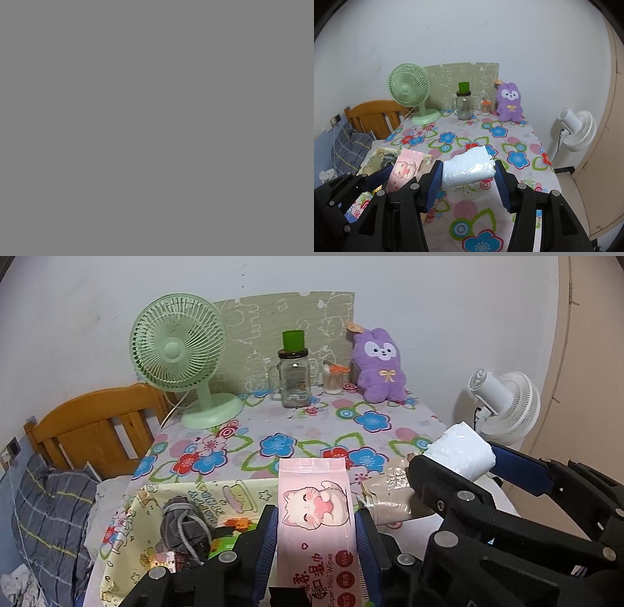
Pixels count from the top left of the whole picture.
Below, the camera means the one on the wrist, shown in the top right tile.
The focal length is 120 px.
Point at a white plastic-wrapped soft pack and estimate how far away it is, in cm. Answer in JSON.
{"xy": [469, 167], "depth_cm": 11.0}
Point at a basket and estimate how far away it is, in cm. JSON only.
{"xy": [378, 153], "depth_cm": 28.3}
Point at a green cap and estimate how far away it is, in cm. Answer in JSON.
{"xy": [464, 87], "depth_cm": 53.1}
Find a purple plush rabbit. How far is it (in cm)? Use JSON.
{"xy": [509, 102], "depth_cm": 55.4}
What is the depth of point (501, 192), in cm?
8.4
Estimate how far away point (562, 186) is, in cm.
88.8
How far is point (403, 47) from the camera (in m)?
0.516
